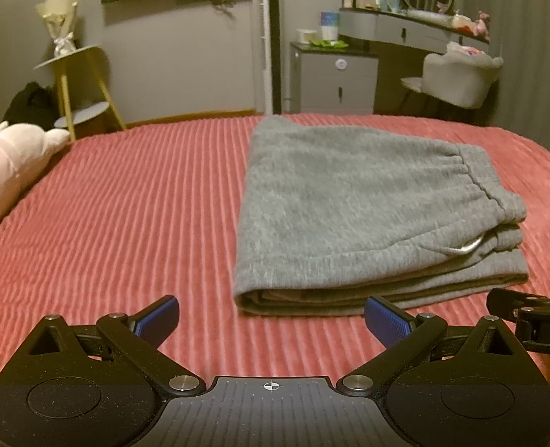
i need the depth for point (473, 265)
0.24m
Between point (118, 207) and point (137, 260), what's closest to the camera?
point (137, 260)
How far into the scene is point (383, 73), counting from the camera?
1.34m
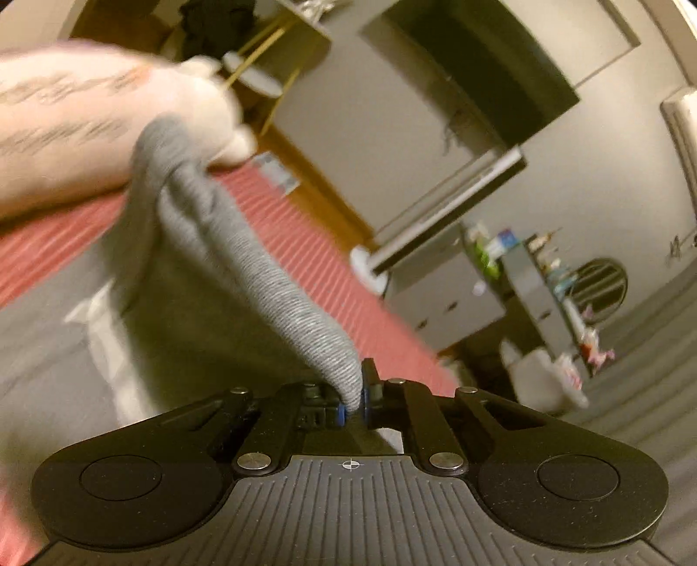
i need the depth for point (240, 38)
1.21m
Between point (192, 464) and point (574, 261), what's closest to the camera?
point (192, 464)
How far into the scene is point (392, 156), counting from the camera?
1.63m
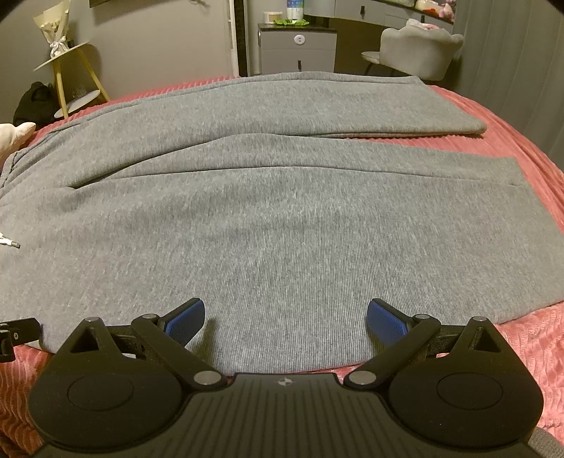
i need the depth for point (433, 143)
0.32m
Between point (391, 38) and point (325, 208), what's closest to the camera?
point (325, 208)
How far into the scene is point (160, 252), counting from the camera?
0.19m
